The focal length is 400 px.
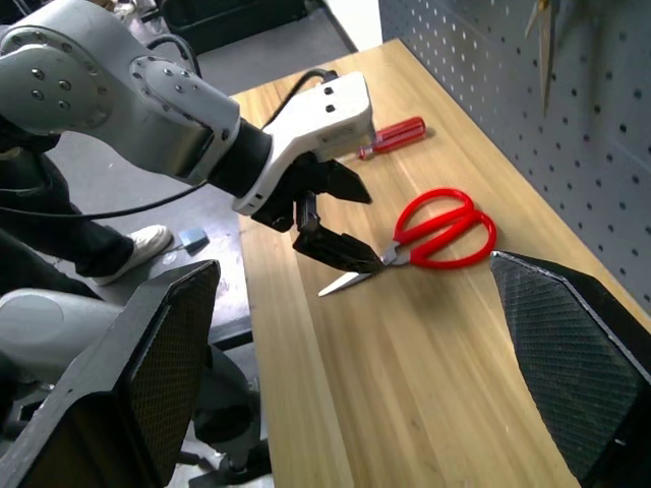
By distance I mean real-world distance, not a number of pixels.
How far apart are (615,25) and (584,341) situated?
245 millimetres

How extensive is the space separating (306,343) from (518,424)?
0.526 ft

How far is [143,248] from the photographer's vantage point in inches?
55.19

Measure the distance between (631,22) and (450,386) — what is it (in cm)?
24.3

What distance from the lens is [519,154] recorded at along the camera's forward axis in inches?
14.96

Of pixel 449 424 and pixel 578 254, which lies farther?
pixel 578 254

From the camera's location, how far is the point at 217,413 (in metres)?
0.59

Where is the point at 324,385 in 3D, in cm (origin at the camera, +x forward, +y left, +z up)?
(30.2, -0.4, -10.8)

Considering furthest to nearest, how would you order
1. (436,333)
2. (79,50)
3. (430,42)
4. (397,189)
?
(430,42)
(397,189)
(436,333)
(79,50)

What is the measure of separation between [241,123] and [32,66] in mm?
115

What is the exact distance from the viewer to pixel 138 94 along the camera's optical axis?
22.0 centimetres

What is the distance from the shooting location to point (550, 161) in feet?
1.10

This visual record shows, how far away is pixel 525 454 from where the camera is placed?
0.24 m

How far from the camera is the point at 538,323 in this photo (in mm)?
82

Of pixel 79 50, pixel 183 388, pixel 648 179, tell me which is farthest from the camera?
pixel 648 179

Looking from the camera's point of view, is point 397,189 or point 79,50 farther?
point 397,189

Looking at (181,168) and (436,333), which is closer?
(181,168)

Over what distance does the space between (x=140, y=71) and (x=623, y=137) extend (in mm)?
294

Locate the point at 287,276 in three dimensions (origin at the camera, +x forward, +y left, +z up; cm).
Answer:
(37.5, 3.1, -3.1)

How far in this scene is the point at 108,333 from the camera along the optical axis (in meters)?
0.07

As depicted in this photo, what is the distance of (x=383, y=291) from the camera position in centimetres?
34.1

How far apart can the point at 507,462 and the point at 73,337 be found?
0.37 m

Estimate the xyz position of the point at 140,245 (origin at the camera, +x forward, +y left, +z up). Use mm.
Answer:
(1400, 629, -10)
